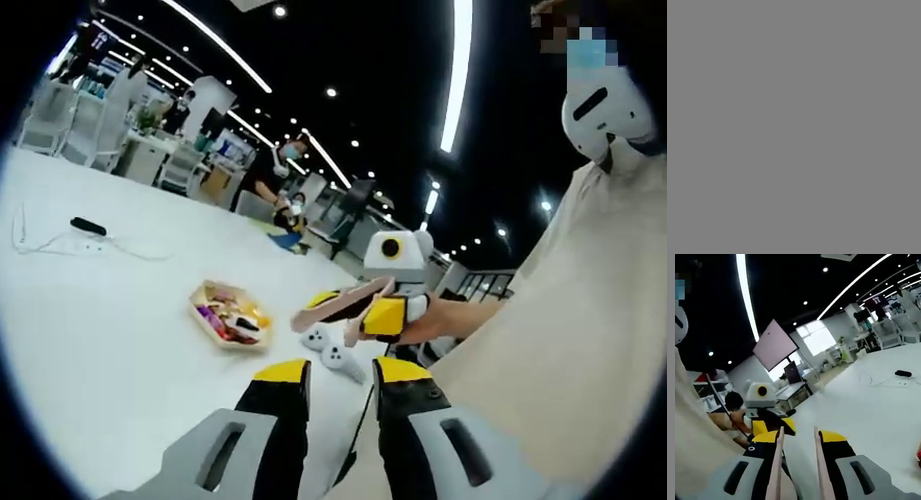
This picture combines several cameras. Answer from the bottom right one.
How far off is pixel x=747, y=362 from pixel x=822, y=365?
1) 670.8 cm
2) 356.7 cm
2) 356.7 cm
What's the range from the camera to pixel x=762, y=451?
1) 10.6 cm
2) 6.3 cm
2) 6.3 cm
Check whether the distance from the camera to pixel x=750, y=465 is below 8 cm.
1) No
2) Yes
2) Yes
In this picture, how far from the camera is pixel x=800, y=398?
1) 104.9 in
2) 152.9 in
1) 104.9 in
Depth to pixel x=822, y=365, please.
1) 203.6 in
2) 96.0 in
1) 203.6 in
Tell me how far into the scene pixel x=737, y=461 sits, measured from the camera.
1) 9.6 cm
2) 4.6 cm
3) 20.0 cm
2) 4.6 cm
